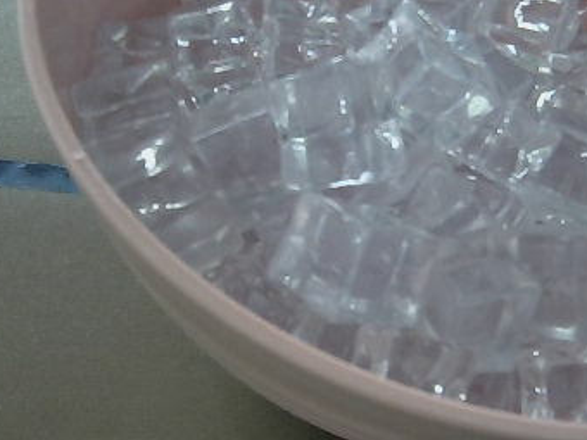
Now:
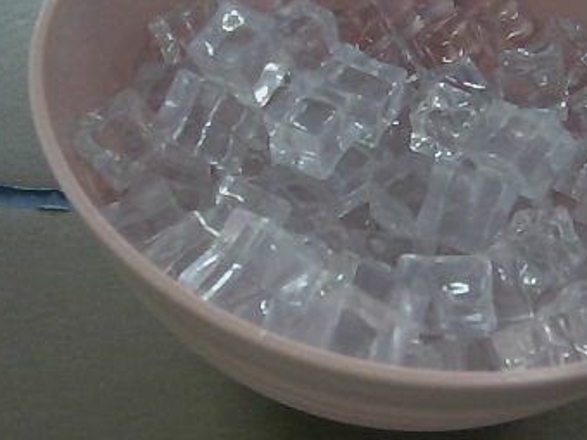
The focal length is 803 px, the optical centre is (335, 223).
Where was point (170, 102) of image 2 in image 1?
moved
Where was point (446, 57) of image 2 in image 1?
moved
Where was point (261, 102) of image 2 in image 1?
moved
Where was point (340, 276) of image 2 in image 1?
moved
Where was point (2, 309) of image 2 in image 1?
out of view
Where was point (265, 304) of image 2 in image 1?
moved
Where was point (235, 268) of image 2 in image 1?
moved
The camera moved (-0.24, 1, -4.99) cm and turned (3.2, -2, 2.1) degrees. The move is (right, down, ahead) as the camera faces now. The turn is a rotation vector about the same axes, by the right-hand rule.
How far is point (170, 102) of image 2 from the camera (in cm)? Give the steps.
Match in image 1: it moved, so can't triangulate
Estimated depth ≈ 23.4 cm
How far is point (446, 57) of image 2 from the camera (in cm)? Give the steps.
Match in image 1: it moved, so can't triangulate
Estimated depth ≈ 27.8 cm
